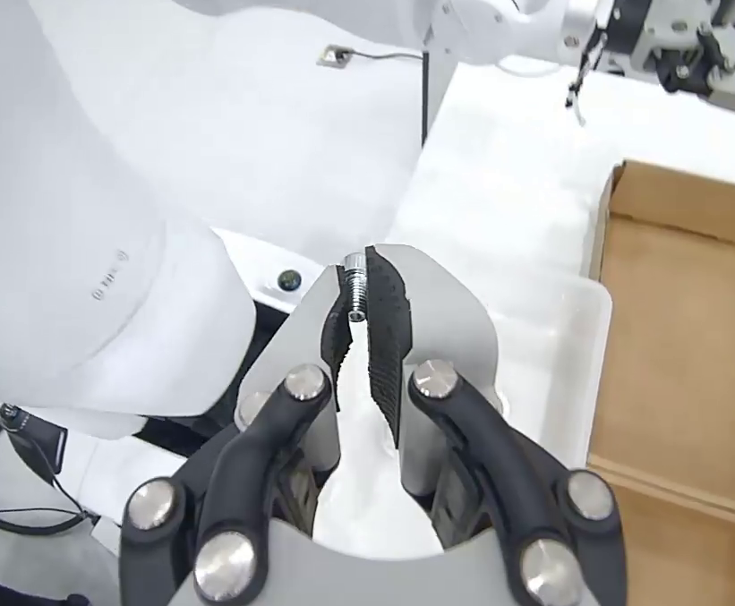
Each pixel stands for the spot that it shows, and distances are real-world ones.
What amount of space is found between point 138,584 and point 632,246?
530 mm

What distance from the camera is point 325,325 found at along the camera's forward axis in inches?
4.26

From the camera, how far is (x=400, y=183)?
4.660 ft

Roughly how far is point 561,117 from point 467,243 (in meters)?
0.241

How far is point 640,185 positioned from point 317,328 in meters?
0.474

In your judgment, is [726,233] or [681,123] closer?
[726,233]

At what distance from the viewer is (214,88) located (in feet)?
5.574

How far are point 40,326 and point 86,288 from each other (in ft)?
0.117

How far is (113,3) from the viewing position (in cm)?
202.9

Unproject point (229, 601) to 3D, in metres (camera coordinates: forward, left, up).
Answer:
(0.056, 0.017, -0.037)

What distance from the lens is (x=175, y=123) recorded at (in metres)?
1.648

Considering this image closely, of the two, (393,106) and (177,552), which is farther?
(393,106)

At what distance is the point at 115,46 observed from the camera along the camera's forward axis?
1886mm

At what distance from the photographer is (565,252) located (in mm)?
475

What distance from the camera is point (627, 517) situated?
372 mm

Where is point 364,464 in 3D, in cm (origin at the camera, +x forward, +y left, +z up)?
(42.0, 0.6, -15.3)

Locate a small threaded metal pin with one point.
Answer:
(355, 270)

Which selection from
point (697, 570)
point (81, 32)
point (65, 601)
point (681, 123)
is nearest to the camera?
point (697, 570)
